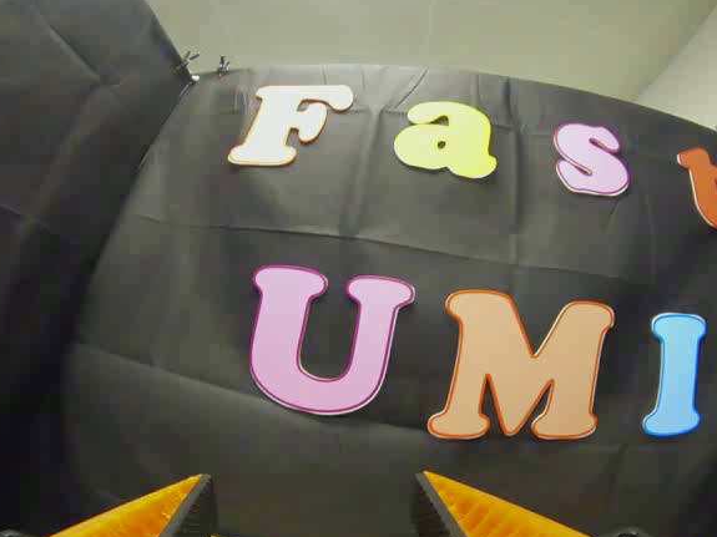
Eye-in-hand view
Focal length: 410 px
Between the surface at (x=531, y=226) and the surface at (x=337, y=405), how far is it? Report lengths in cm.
approx. 54.8 cm
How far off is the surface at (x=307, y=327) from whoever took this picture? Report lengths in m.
approx. 0.723 m
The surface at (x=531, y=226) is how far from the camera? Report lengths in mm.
approx. 748 mm
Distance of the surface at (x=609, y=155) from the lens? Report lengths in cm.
approx. 79.3 cm
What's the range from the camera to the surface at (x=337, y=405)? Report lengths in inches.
approx. 26.1 in
